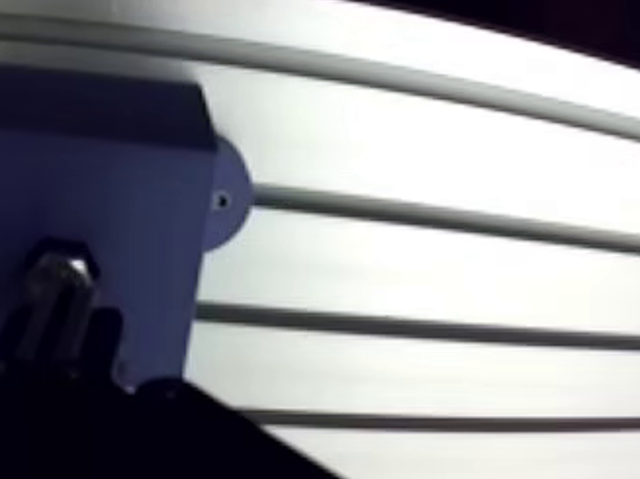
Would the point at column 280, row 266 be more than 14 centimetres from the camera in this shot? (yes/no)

yes

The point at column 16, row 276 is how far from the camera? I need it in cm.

18.8

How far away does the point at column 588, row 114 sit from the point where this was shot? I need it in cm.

29.1

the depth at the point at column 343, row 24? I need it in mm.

249

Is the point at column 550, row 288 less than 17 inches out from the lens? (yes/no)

yes

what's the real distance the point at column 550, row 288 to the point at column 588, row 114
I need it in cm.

7.6

